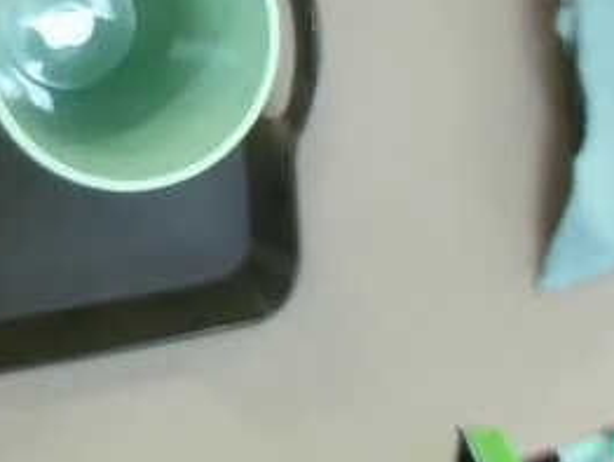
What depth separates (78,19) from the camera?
35.7 centimetres

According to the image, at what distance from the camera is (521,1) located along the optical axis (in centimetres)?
51.9

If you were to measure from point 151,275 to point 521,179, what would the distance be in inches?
10.21

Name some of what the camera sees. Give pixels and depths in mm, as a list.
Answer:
- pale green cup [130, 34]: 364 mm

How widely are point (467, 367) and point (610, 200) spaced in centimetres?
15.0

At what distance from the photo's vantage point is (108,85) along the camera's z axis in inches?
14.18

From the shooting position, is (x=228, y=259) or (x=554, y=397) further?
(x=554, y=397)

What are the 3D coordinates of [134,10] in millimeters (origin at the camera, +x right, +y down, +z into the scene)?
(-75, -97, 360)

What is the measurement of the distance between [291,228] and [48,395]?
0.160 m

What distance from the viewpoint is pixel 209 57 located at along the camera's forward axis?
0.312 m

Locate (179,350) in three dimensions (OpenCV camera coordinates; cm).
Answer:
(-7.0, 6.7, 46.9)

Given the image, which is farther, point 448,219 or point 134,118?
point 448,219

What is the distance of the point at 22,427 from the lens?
1.426 ft

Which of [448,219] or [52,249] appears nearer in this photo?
[52,249]

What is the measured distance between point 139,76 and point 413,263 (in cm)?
24.4

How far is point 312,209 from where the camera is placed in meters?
0.484

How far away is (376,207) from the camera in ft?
1.660

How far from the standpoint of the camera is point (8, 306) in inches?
16.07
